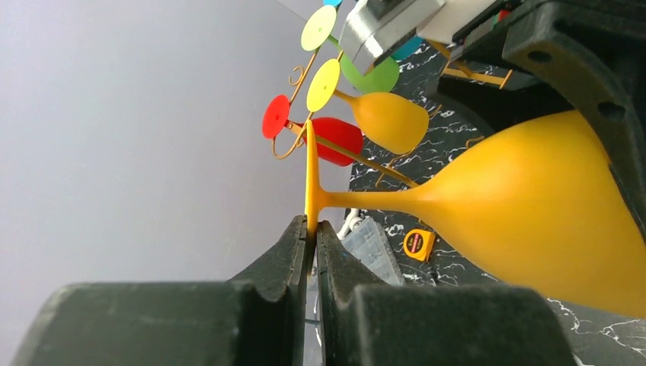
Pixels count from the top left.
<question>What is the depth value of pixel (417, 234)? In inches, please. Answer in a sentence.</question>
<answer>The z-distance from the camera to pixel (417, 234) is 25.1 inches.</answer>
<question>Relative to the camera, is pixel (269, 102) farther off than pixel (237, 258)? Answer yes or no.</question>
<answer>yes</answer>
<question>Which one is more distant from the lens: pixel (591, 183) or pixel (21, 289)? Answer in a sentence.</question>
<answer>Of pixel (591, 183) and pixel (21, 289), the more distant from the viewpoint is pixel (21, 289).</answer>
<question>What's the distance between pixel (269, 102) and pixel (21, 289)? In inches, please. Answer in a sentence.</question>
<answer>Pixel (21, 289) lies at a distance from pixel (269, 102) of about 22.8 inches.</answer>
